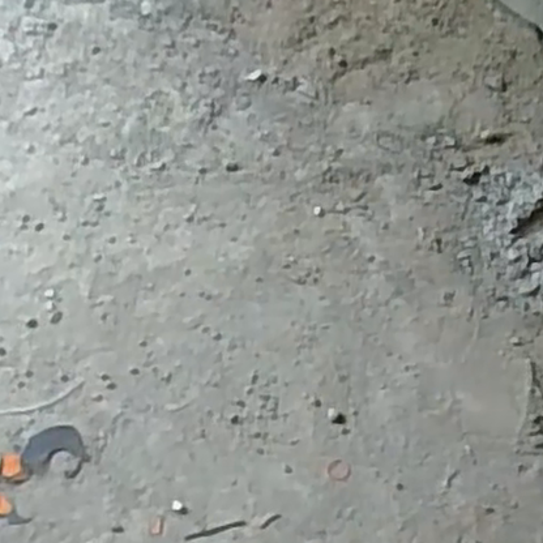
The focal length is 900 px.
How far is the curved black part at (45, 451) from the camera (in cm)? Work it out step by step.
Endpoints: (20, 456), (89, 456)
Physical span ≈ 9.1 cm
Span in the image = 89 - 20 = 69 px
Depth = focal length × physical span / span in the image = 900 × 9.1 / 69 = 118.7 cm
